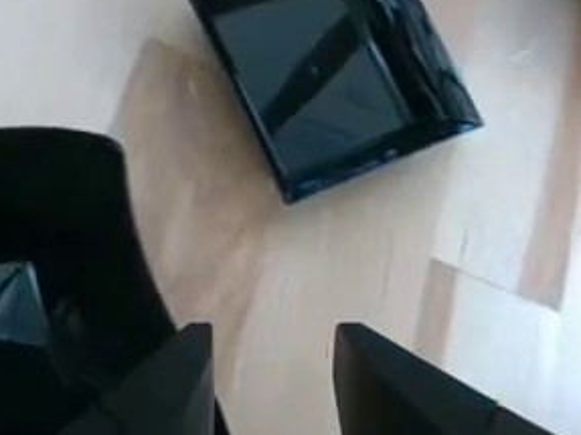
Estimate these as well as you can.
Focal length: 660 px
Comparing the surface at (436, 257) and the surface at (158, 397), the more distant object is the surface at (436, 257).
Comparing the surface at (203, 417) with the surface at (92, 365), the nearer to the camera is the surface at (203, 417).
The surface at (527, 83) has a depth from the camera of 209 mm.
